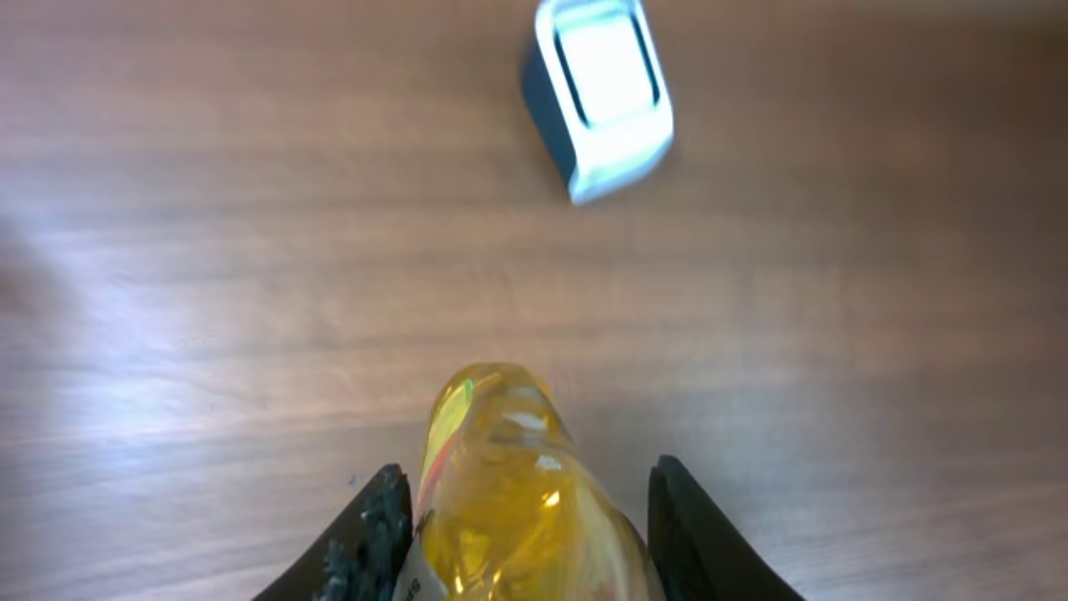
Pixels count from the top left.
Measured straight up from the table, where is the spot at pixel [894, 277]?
0.0 inches.
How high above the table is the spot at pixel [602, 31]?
3.4 inches.
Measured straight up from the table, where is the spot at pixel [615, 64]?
3.1 inches.
